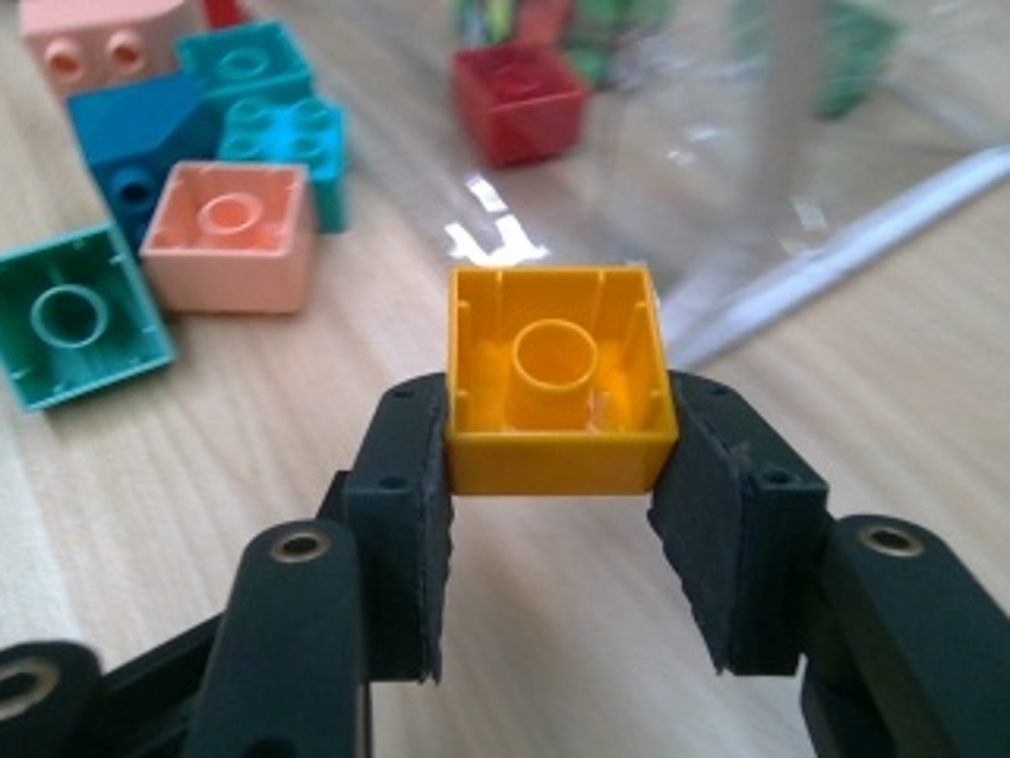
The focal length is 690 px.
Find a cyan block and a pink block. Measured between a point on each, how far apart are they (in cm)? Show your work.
Cyan block: at (55, 295), depth ~ 14.5 cm
Pink block: at (225, 251), depth ~ 15.5 cm
Difference in the image plane ~ 3.4 cm
Depth difference = 15.5 - 14.5 = 1.0 cm
Distance = sqrt(difference in the image plane**2 + depth difference**2) = sqrt(3.4**2 + 1.0**2) = 3.5 cm
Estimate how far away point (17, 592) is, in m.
0.13
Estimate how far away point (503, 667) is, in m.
0.13
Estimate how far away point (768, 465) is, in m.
0.07
